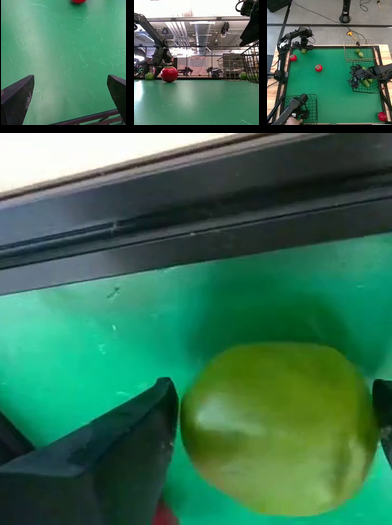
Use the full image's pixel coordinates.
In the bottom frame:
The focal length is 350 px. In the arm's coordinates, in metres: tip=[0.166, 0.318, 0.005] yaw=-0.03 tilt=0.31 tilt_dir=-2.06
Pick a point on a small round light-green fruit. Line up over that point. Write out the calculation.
Small round light-green fruit: pixel (276, 427)
Where the gripper would land: (277, 394)
Error right in the image ~ 0.001 m
Error up in the image ~ 0.008 m (measured in the arm's xy plane; from this camera angle, the point appears below the landing spot)
Image right, in the arm's axes = (cos(yaw), sin(yaw)) = (cos(-0.03), sin(-0.03)) = (1.000, -0.030)
Image up, in the arm's axes = (-sin(yaw), cos(yaw)) = (0.030, 1.000)
Move = error right * image right + error up * image up = 0.001 * (1.000, -0.030) + 0.008 * (0.030, 1.000) = (0.001, 0.008) m
Goal = tip + move = (0.166, 0.318) + (0.001, 0.008) = (0.167, 0.326) m
Distance to move = sqrt(0.001**2 + 0.008**2) = 0.008 m
Lined up before moving (within 0.02 m)? 0.008 < 0.02, so yes
